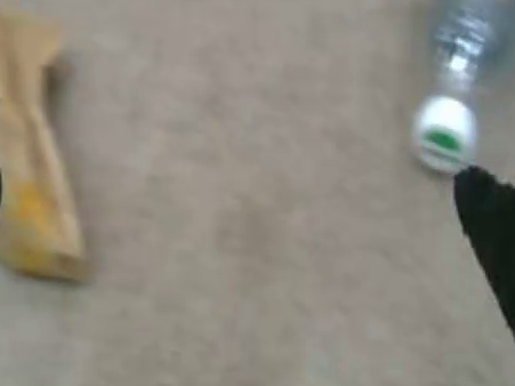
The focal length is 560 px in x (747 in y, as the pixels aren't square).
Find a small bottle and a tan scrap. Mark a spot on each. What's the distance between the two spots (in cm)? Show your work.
Small bottle: pixel (479, 17), depth ≈ 36.0 cm
Tan scrap: pixel (18, 139), depth ≈ 34.4 cm
Offset in the image plane ≈ 30.2 cm
Depth offset = 36.0 - 34.4 = 1.6 cm
Total distance = √(offset in the image plane² + depth offset²) = √(30.2² + 1.6²) = 30.2 cm
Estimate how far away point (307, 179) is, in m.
0.37
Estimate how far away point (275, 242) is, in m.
0.34
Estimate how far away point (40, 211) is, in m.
0.34
